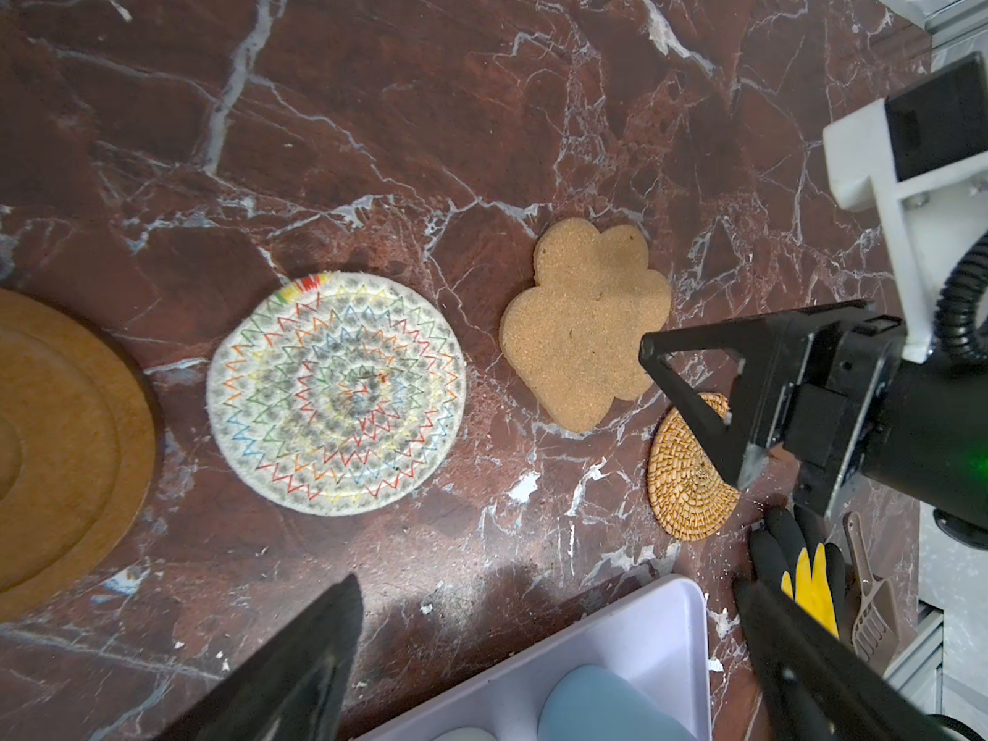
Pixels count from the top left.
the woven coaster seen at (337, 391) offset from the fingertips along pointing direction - 10.6 cm
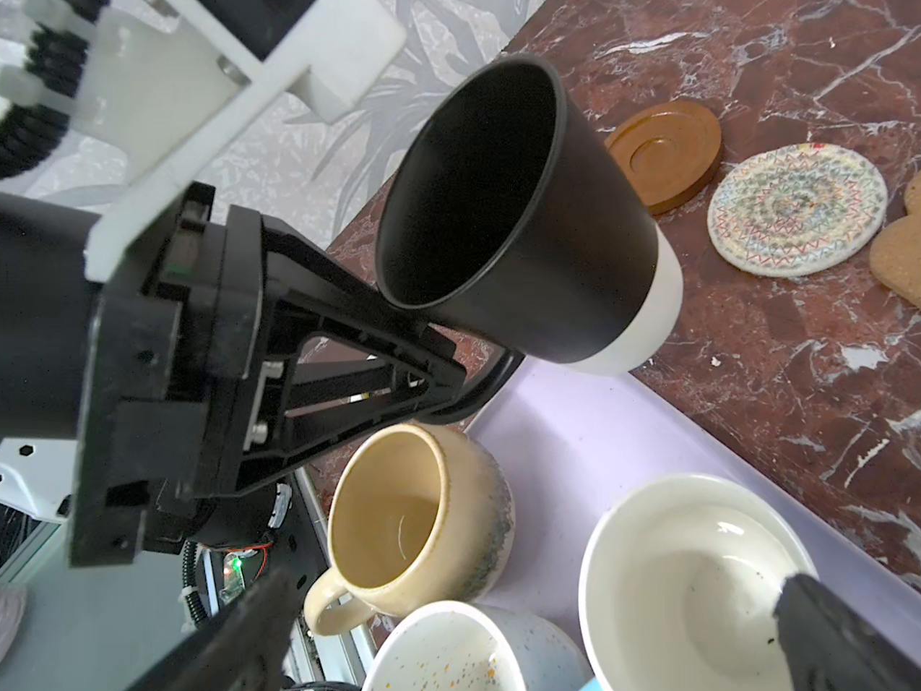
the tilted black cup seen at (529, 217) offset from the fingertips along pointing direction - 6.8 cm
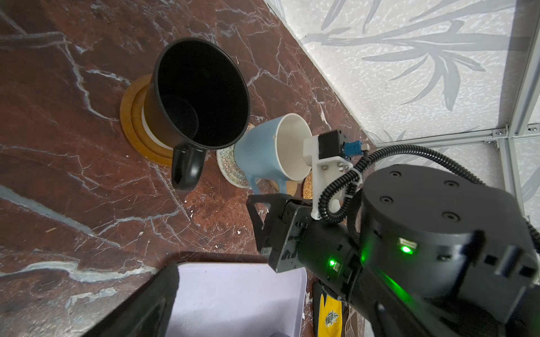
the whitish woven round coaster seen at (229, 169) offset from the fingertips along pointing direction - 20.5 cm
